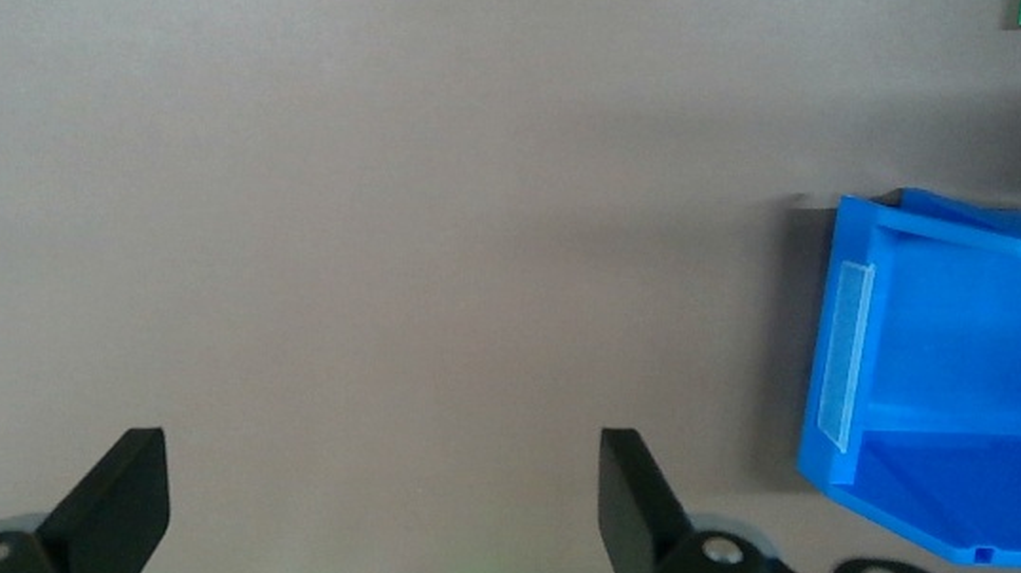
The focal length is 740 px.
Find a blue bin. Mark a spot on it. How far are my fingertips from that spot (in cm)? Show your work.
Where the fingertips would meet: at (384, 477), depth ~ 16.4 cm
Blue bin: at (915, 439), depth ~ 64.1 cm
Forward = object depth - fingertip depth = 64.1 - 16.4 = 47.7 cm
Right of the fingertips ~ 43.7 cm
Down from the fingertips ~ 14.9 cm
Distance = sqrt(forward**2 + right**2 + down**2) = sqrt(47.7**2 + 43.7**2 + 14.9**2) = 66.4 cm
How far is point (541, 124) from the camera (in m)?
0.60
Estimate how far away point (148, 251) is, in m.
0.64
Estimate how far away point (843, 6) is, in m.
0.57
